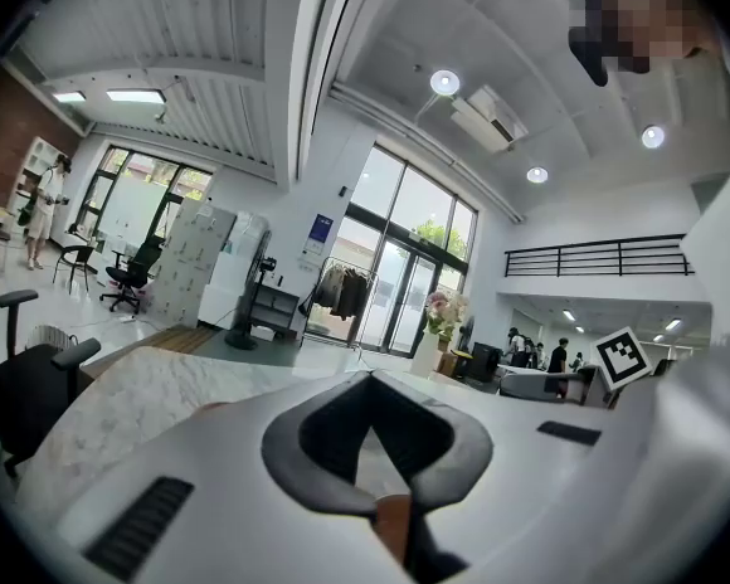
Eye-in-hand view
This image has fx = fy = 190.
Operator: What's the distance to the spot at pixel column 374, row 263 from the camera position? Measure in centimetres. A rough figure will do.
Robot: 373
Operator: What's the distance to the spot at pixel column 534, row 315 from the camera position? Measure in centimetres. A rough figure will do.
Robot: 535
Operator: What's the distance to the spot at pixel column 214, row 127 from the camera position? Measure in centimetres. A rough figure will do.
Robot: 175
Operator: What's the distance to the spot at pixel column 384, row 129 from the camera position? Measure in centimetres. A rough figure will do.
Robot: 331
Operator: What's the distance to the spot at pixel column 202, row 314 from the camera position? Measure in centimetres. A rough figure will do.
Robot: 210
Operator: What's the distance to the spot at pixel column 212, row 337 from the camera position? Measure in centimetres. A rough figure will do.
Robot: 184
